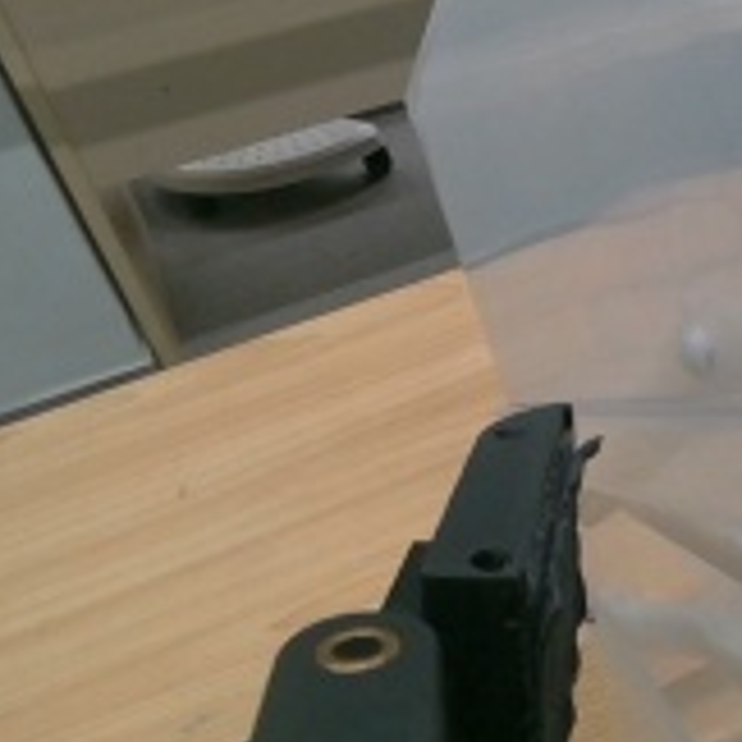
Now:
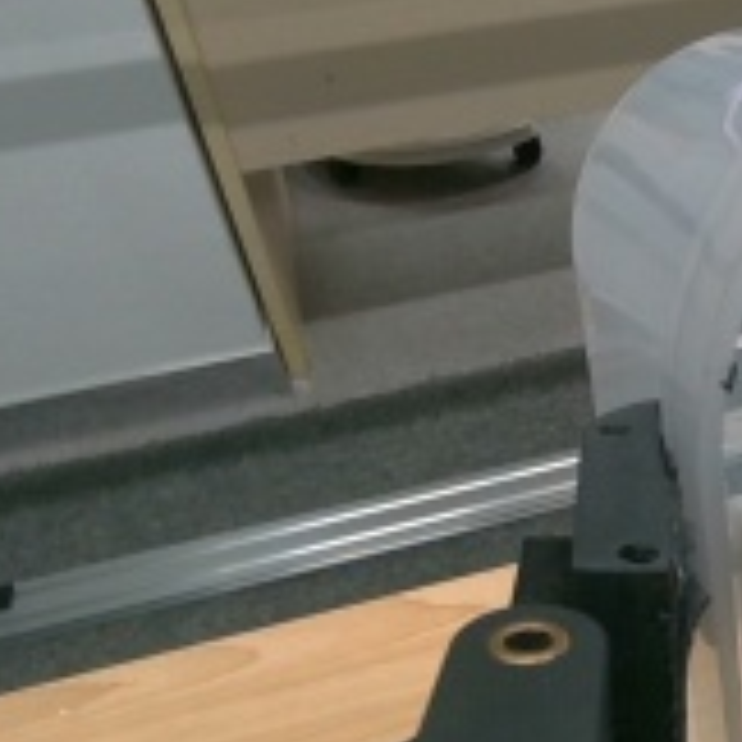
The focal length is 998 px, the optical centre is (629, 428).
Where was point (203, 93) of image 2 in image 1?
[45, 116]
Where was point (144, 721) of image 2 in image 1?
[46, 448]
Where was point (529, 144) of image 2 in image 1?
[376, 154]
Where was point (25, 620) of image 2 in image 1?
out of view
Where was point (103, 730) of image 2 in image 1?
[12, 459]
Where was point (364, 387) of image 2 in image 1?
hidden
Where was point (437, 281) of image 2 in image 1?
[306, 286]
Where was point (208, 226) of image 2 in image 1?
[70, 245]
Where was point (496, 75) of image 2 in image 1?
[326, 69]
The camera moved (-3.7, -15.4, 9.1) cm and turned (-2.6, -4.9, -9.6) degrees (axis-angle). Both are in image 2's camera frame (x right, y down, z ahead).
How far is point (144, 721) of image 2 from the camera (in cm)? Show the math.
In image 1: (46, 448)
Lens distortion: small
Without the rotation = (46, 448) rotated by (2.6, 4.9, 9.6) degrees = (162, 317)
Shift in y = 317 - 721 = -404 px
Pixels from centre = 317 - 428 = -111 px
Depth = (focal length * move down - pixels from centre * move ahead) / shift = (998 * (-15.4) - (-111) * 9.1) / (-404) = (-15369.2 - (-1010.1)) / (-404) = -14359.1 / (-404) = 35.5 cm
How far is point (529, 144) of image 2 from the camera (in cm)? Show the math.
In image 1: (376, 154)
Lens distortion: small
Without the rotation = (376, 154) rotated by (2.6, 4.9, 9.6) degrees = (514, 78)
Shift in y = 78 - 144 = -66 px
Pixels from centre = 78 - 428 = -350 px
Depth = (focal length * move down - pixels from centre * move ahead) / shift = (998 * (-15.4) - (-350) * 9.1) / (-66) = (-15369.2 - (-3185)) / (-66) = -12184.2 / (-66) = 184.6 cm
